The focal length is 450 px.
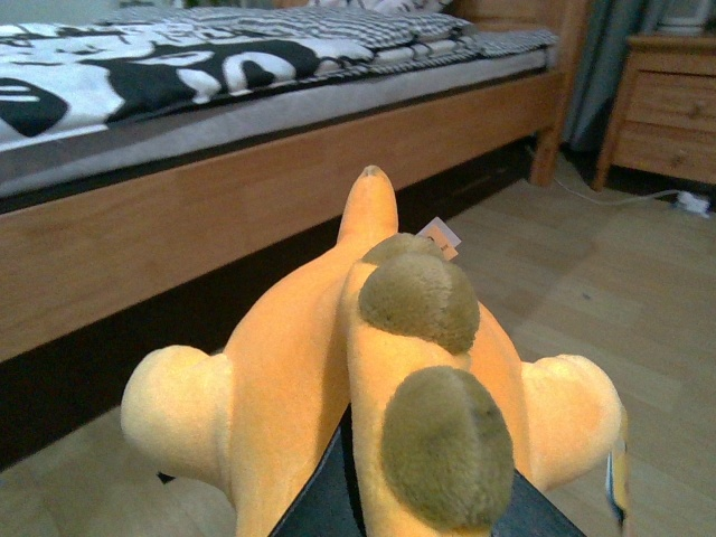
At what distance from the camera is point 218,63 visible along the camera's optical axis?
0.606 m

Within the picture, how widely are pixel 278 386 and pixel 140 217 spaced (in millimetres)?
512

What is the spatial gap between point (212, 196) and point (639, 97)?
171.6cm

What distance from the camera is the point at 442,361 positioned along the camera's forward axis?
7.2 cm

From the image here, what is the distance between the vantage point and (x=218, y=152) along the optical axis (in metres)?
0.626

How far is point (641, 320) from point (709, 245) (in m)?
0.514

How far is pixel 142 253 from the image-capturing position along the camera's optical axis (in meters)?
0.575

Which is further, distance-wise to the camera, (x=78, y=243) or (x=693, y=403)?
(x=693, y=403)

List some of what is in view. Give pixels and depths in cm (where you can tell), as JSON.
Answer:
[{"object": "plush toy", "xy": [292, 358]}, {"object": "wooden floor", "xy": [582, 281], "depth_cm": 116.7}, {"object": "bed", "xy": [225, 214], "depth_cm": 64.7}]

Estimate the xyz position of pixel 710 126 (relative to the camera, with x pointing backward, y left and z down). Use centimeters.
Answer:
(-154.7, -123.9, -51.3)

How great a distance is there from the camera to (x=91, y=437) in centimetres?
72.5

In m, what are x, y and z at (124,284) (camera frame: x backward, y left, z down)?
(-0.572, 0.301, 0.015)

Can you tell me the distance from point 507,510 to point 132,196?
579 millimetres

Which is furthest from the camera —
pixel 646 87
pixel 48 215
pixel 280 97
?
pixel 646 87

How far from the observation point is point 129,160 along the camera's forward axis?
531 mm

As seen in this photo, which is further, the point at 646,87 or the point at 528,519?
the point at 646,87

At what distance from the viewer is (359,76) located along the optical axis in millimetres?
796

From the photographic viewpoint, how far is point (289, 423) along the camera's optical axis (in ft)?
0.378
